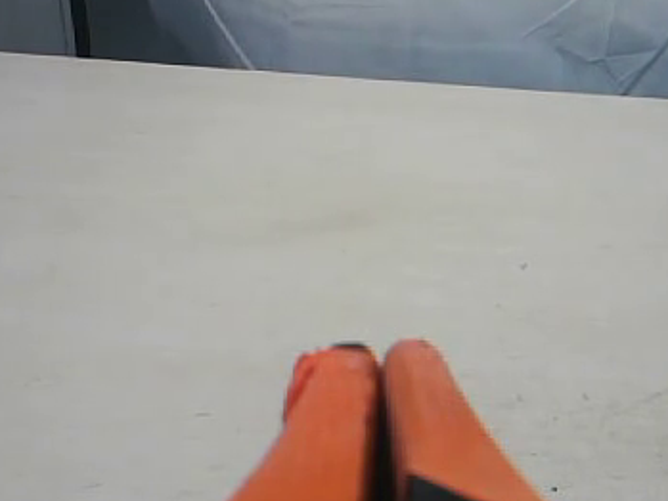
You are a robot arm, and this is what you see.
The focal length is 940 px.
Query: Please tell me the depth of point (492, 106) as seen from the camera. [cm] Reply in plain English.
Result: 63.5 centimetres from the camera.
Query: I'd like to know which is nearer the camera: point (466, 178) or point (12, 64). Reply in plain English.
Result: It's point (466, 178).
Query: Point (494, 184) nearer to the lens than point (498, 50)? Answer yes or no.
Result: Yes.
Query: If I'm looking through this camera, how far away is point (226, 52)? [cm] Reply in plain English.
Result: The camera is 76.0 centimetres from point (226, 52).
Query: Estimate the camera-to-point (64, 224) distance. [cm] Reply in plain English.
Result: 49.4 centimetres or so.
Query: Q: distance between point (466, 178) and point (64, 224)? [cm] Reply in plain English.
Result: Straight line: 22.5 centimetres.
